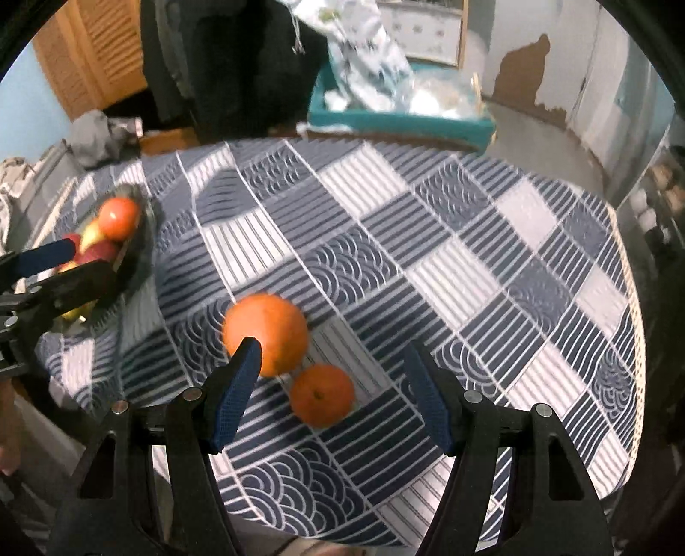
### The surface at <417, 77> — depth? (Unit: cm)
37.4

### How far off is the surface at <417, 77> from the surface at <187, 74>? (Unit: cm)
51.0

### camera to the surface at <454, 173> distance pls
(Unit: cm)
26.6

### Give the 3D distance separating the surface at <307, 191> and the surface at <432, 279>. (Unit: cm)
16.3

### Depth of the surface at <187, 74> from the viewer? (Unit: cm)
41.2

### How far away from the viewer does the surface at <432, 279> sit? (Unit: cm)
23.7

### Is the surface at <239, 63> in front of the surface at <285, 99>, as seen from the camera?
Yes

